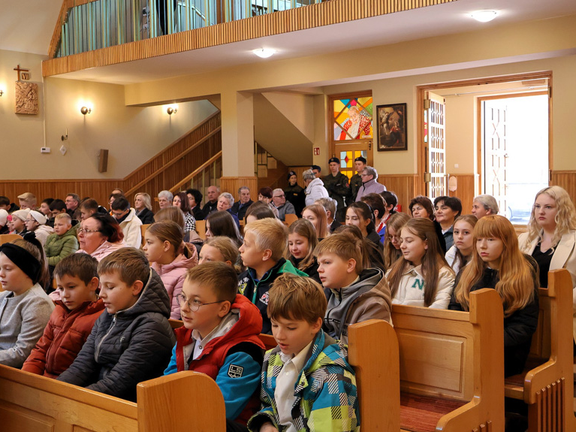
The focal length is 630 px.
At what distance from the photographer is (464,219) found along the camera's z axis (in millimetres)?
4266

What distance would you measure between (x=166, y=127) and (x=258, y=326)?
538 inches

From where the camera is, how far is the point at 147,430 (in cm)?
161

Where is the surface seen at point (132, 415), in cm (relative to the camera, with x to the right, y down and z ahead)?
(-43, 55, 174)

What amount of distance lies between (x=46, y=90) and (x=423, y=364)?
39.6 feet

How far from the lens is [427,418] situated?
2692 mm

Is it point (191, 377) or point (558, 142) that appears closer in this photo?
point (191, 377)

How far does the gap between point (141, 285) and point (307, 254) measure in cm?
162

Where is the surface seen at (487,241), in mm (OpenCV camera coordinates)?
(1051, 135, 3328)

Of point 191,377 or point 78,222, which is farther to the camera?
point 78,222

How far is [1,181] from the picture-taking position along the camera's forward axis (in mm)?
12519

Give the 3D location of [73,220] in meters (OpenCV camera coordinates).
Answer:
(-2.84, 0.06, 8.31)

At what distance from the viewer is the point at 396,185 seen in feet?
42.0

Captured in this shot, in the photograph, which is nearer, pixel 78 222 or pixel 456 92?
pixel 78 222

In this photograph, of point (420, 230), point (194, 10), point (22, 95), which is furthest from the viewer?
point (22, 95)

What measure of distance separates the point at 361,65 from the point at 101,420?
31.0 ft

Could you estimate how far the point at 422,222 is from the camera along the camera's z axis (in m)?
3.68

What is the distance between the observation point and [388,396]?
89.0 inches

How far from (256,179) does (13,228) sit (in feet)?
17.1

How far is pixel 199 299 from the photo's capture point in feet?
8.06

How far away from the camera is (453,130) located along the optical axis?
14498mm

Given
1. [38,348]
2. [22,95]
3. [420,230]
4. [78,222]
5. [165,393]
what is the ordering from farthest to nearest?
[22,95] → [78,222] → [420,230] → [38,348] → [165,393]

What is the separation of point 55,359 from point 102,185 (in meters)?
11.8
